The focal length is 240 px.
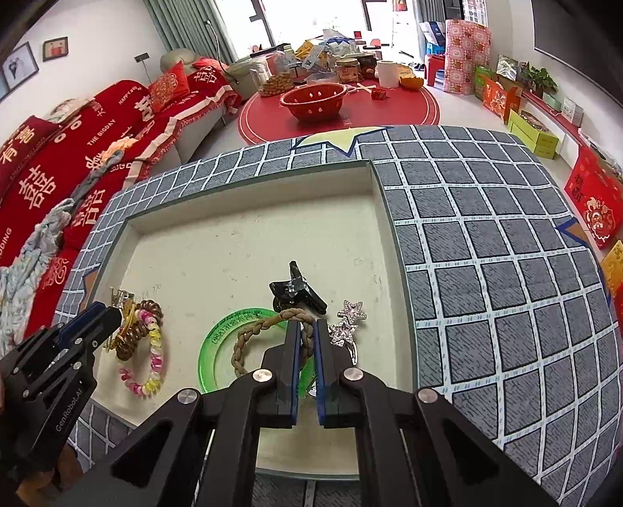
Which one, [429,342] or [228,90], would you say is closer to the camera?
[429,342]

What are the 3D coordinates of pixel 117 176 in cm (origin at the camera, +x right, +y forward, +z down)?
(-86.5, 79.8, -36.2)

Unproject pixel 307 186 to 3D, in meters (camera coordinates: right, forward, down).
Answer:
(-0.003, 0.205, -0.057)

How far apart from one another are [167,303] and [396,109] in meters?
0.68

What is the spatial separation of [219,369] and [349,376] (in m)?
0.10

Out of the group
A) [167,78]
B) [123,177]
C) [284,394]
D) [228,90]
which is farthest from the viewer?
[228,90]

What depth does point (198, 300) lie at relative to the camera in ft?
0.59

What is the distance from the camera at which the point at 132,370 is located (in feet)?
0.49

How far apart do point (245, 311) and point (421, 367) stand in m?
0.12

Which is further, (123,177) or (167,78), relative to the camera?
(167,78)

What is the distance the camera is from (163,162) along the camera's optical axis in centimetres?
103.7

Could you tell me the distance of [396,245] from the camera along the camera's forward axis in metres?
0.14

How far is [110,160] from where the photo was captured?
0.86 m

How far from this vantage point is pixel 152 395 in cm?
13.6

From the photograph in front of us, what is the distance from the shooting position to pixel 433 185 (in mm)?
202

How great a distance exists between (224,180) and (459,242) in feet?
0.86

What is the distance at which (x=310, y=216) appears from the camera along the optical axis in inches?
8.13

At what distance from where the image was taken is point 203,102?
1368 mm

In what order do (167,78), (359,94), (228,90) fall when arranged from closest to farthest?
(359,94), (167,78), (228,90)

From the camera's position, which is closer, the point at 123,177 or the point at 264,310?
the point at 264,310

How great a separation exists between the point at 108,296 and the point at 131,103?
2.07 meters

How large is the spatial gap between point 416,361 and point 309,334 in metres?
0.06

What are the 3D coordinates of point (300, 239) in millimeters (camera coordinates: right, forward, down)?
(-8, 194, -11)
